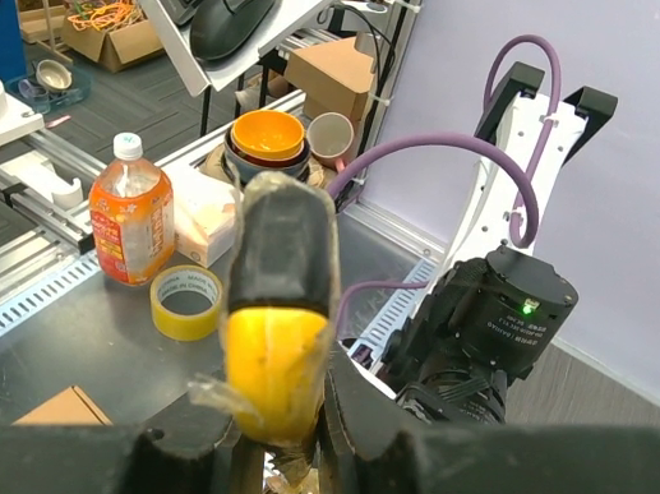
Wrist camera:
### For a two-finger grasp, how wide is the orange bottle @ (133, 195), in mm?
97 mm

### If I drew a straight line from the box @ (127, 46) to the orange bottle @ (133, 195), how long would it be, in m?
2.324 m

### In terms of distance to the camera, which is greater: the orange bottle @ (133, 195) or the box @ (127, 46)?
the box

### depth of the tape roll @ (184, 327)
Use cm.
61.7 cm

